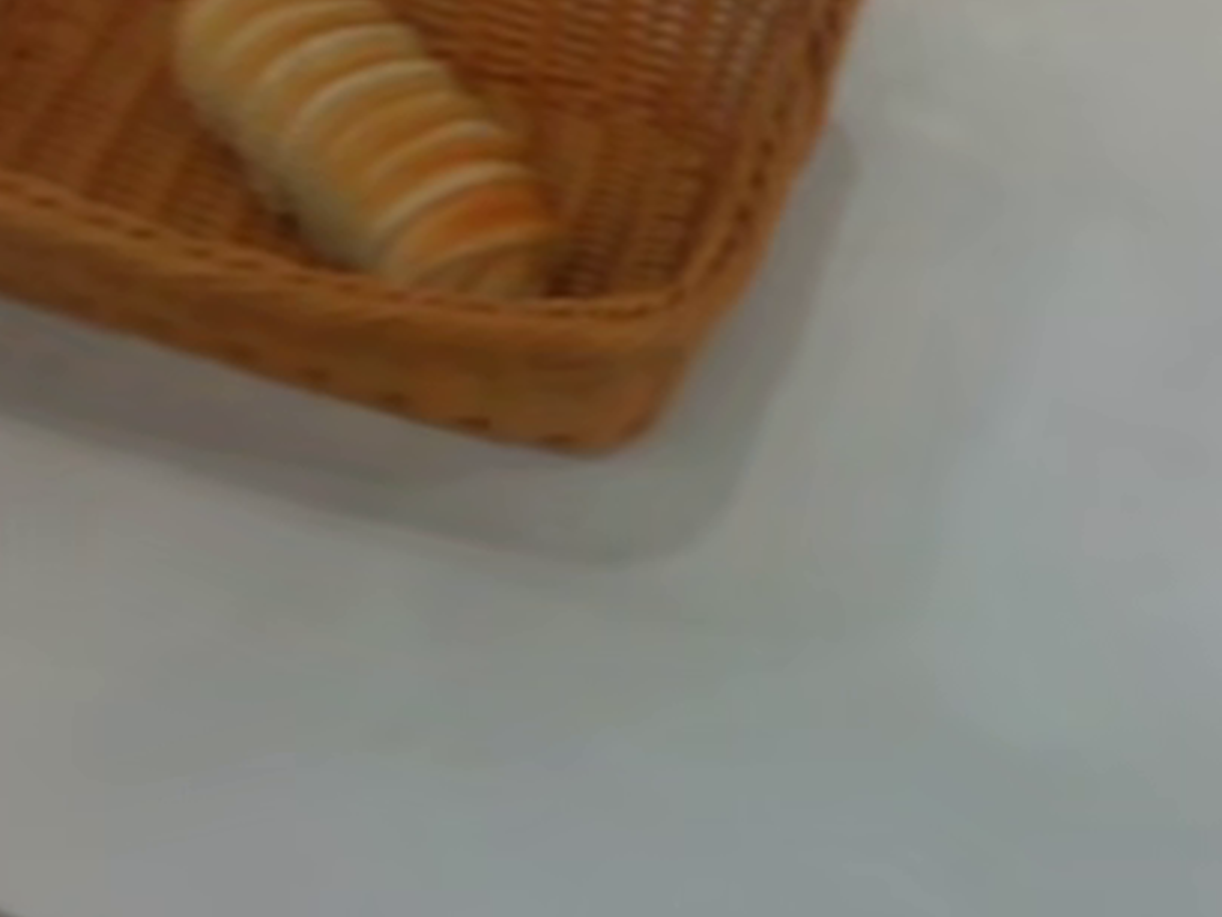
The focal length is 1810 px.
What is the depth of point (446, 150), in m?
0.495
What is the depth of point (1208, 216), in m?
0.584
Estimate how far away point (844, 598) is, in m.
0.498
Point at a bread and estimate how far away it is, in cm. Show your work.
Position in the image: (407, 186)
Opposite edges: (294, 213), (440, 67)
Span in the image = sqrt((440 - 294)^2 + (213 - 67)^2) = 206 px
Real span: about 5.8 cm
Depth = focal length * real span / span in the image = 1810 * 5.8 / 206 = 51.0 cm
